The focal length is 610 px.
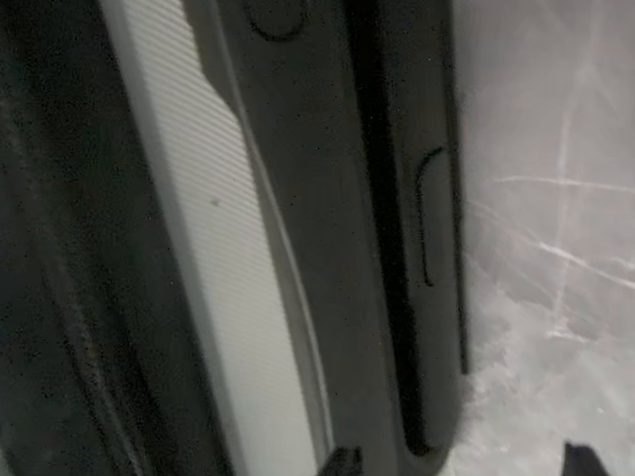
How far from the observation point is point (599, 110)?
0.129 m

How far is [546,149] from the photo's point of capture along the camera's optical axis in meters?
0.148

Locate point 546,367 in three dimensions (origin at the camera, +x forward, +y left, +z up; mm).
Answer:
(186, -72, -37)

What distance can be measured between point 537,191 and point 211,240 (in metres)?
0.085

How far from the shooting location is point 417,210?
174 millimetres

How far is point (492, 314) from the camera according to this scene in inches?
7.82

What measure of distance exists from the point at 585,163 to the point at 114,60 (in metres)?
0.104

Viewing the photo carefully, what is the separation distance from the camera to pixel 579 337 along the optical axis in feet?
0.551

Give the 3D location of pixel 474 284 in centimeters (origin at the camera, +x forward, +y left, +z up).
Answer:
(20.0, -5.4, -1.4)

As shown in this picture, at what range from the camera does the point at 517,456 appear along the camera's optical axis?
0.222m

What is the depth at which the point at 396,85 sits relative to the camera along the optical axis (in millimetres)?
153

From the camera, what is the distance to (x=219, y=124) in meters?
0.119

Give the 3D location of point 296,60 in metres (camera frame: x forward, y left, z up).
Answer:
(0.119, 0.003, 0.033)

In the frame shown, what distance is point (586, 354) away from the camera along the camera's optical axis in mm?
168

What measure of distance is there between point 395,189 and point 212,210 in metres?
0.057
